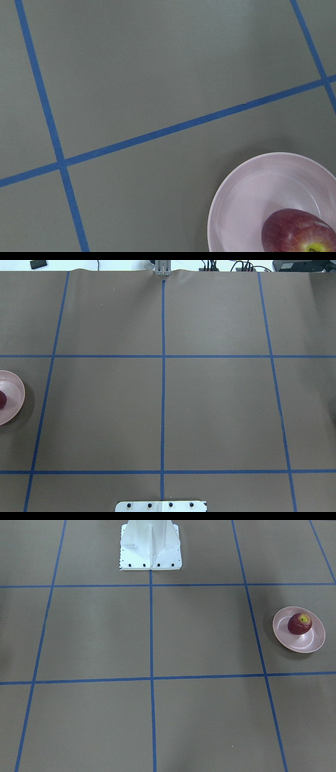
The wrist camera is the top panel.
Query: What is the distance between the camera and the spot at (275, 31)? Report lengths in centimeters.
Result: about 38 centimeters
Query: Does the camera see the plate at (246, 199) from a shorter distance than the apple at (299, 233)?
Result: no
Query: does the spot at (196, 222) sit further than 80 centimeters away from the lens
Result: no
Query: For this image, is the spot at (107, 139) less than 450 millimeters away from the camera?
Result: yes
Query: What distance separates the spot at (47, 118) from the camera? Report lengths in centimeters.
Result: about 34 centimeters
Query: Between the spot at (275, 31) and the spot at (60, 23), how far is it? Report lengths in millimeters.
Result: about 329 millimeters
